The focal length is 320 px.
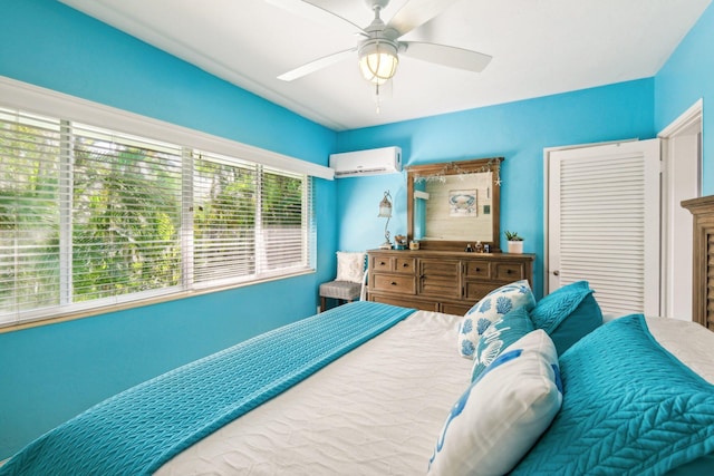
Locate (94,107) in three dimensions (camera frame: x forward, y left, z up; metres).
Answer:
(1.94, 1.61, 0.80)

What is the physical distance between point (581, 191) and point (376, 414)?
9.48 ft

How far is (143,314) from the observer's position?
2.25 meters

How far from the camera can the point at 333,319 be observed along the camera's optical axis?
80.0 inches

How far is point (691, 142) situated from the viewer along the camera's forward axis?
249cm

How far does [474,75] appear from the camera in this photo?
8.74ft

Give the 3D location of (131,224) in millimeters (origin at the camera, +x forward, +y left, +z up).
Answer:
(2213, 1580, 94)

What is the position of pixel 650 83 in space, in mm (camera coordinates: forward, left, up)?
(2721, -2528, 1334)

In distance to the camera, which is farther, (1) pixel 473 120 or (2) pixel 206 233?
(1) pixel 473 120

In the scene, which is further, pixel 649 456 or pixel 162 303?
pixel 162 303

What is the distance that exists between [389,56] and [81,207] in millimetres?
2069

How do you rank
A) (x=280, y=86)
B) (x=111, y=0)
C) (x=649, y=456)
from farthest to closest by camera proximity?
1. (x=280, y=86)
2. (x=111, y=0)
3. (x=649, y=456)

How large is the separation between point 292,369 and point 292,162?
252 centimetres

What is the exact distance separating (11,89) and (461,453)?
2.54 m

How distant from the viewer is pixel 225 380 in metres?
1.23

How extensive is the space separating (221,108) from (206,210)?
0.90m

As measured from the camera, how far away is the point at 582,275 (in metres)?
2.89

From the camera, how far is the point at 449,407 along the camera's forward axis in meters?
1.08

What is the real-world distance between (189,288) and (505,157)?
3.25m

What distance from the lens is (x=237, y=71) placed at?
2654 mm

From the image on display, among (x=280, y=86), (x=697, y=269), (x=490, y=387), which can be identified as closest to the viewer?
(x=490, y=387)

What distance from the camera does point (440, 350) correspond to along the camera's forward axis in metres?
1.56

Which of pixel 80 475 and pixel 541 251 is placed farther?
pixel 541 251
